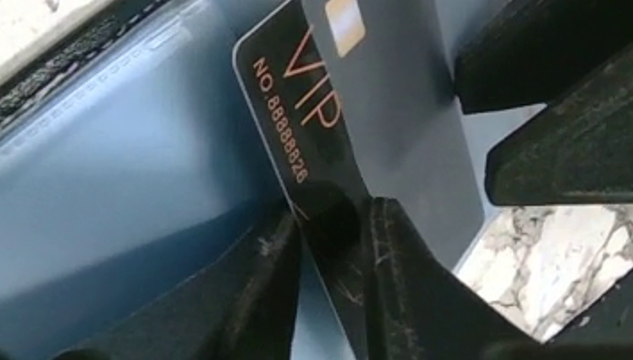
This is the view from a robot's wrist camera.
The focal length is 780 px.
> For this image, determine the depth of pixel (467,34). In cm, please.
approximately 17cm
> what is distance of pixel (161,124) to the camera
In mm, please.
approximately 127mm
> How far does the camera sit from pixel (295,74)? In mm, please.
approximately 132mm
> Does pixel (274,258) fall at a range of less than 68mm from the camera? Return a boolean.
false
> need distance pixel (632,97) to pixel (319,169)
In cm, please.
approximately 6cm
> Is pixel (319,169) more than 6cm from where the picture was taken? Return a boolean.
true
